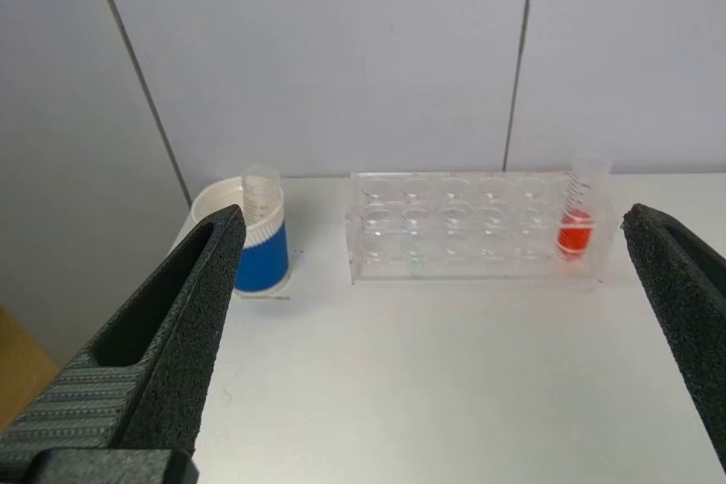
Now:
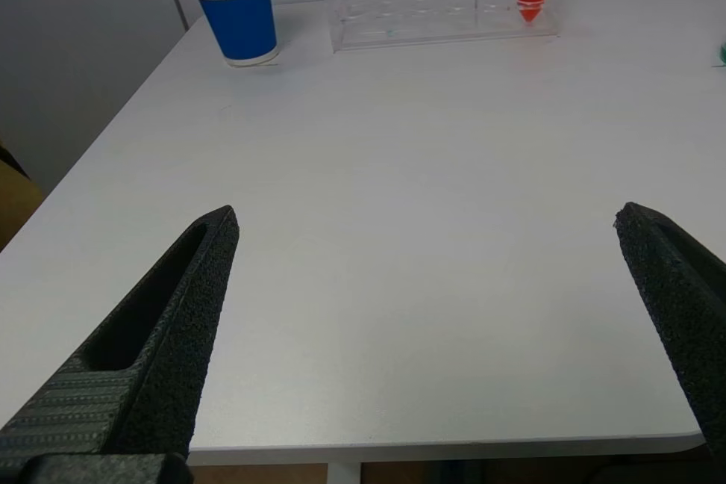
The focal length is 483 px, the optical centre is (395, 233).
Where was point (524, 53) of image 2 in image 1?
[564, 312]
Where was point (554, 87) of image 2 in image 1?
[603, 384]
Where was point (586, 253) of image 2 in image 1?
out of view
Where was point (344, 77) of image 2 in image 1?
[365, 333]
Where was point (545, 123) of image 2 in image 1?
[598, 455]
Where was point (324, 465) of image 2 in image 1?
out of view
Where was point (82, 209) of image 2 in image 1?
out of view
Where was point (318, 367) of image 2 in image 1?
out of view
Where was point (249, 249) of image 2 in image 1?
out of view
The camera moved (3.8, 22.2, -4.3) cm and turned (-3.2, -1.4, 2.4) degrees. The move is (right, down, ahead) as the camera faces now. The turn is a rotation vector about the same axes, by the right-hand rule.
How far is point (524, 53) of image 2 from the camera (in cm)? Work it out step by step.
In image 1: (564, 312)
Lens distortion: small
Corrected for the turn = (564, 312) rotated by (3.2, 1.4, -2.4) degrees = (579, 278)
Disparity in y = 278 - 53 = 225 px
Pixels from centre = 278 - 233 = 45 px
Depth = (focal length * move down - pixels from centre * move ahead) / disparity = (483 * 22.2 - 45 * (-4.3)) / 225 = (10722.6 - (-193.5)) / 225 = 10916.1 / 225 = 48.5 cm
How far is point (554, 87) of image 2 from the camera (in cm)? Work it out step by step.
In image 1: (603, 384)
Lens distortion: small
Corrected for the turn = (603, 384) rotated by (3.2, 1.4, -2.4) degrees = (619, 347)
Disparity in y = 347 - 87 = 260 px
Pixels from centre = 347 - 233 = 114 px
Depth = (focal length * move down - pixels from centre * move ahead) / disparity = (483 * 22.2 - 114 * (-4.3)) / 260 = (10722.6 - (-490.2)) / 260 = 11212.8 / 260 = 43.1 cm
